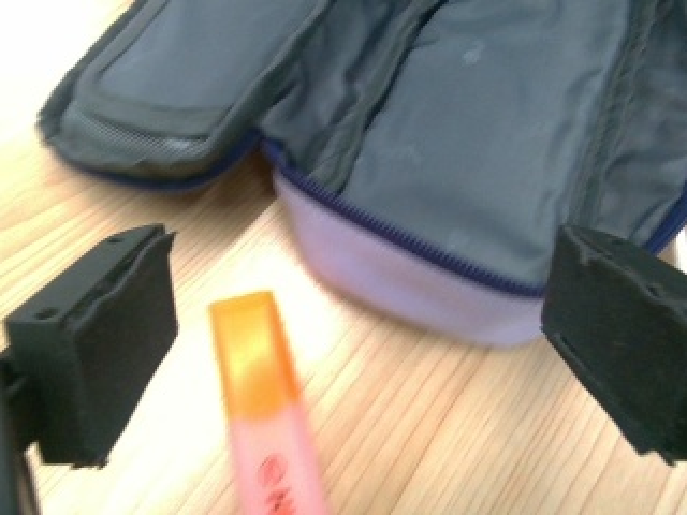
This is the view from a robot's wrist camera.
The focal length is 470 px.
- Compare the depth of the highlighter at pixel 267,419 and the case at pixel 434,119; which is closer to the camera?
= highlighter
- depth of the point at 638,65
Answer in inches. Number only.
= 8.0
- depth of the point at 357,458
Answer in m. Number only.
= 0.151
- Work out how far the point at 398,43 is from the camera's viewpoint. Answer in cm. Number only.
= 21.1
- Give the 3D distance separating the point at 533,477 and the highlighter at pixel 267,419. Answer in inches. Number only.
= 3.5
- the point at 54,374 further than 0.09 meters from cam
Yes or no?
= no
